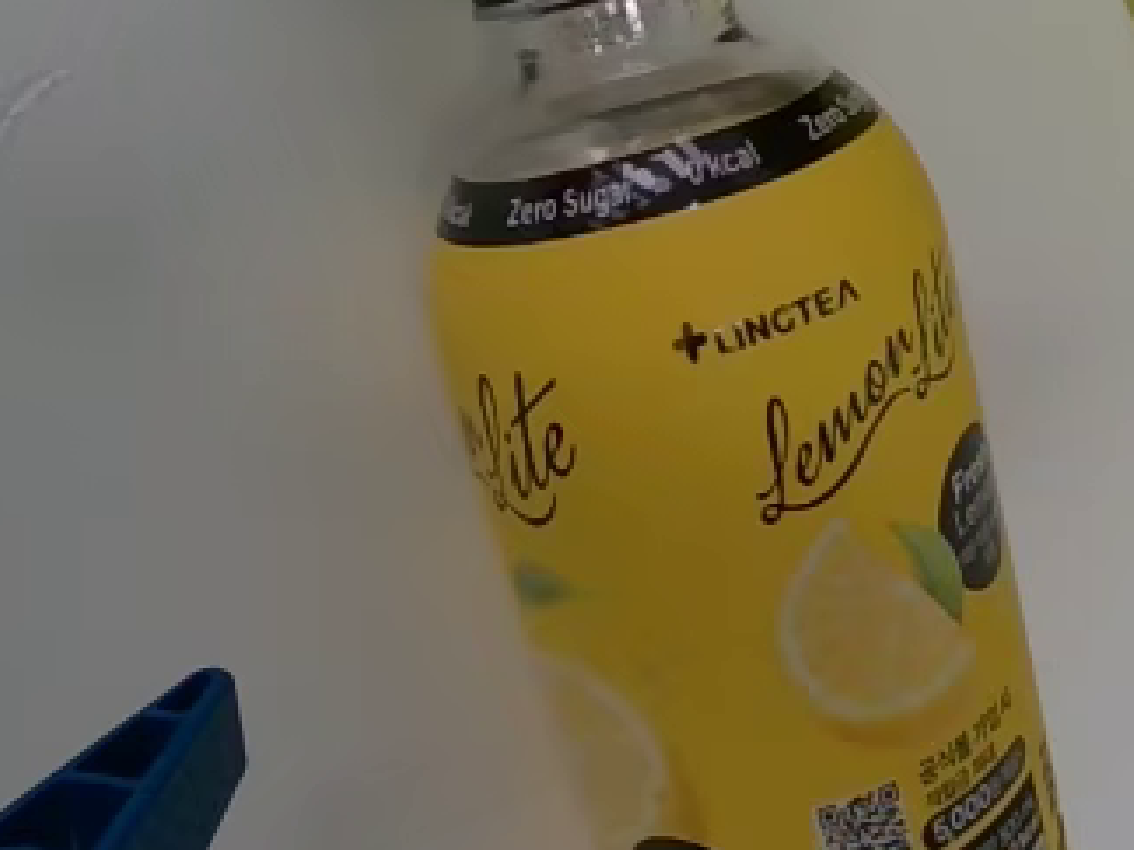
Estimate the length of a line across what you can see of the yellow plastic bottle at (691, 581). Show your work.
True size ≈ 6.0 cm
Edge pixels: (523, 623), (1002, 504)
Apparent size = √((1002 - 523)² + (623 - 504)²) = 494 px
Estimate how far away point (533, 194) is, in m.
0.145
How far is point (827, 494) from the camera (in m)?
0.147
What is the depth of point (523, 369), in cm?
14.6
